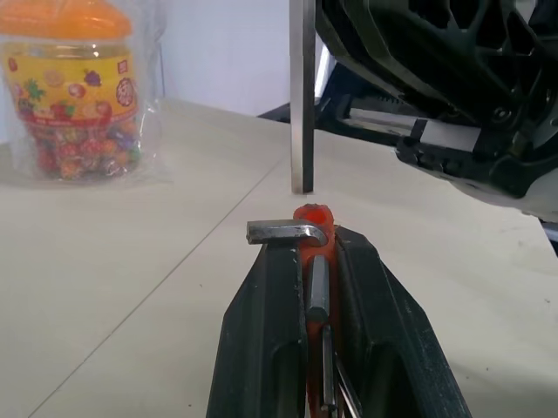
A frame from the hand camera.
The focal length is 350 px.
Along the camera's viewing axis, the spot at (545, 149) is 10.3 centimeters out.
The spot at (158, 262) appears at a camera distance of 32.4 centimeters.
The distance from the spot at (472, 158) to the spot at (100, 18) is 41.1 centimeters.
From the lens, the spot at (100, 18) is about 36.7 centimeters away.
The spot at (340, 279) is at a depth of 7.5 centimeters.
